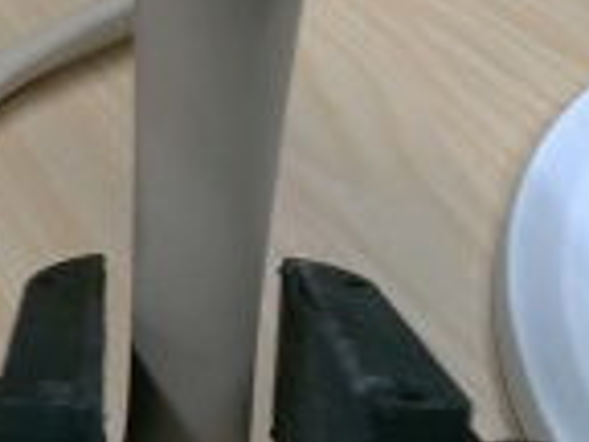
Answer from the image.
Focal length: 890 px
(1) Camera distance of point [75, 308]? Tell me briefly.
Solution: The distance from the camera to point [75, 308] is 9.2 cm.
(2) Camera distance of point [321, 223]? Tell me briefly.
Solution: The distance from the camera to point [321, 223] is 24.7 cm.
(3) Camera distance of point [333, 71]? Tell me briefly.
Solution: The distance from the camera to point [333, 71] is 28.1 cm.
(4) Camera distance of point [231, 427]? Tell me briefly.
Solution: The distance from the camera to point [231, 427] is 10.3 cm.
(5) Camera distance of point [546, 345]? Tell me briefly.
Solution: The distance from the camera to point [546, 345] is 21.7 cm.
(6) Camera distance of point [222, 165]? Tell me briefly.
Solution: The distance from the camera to point [222, 165] is 8.7 cm.
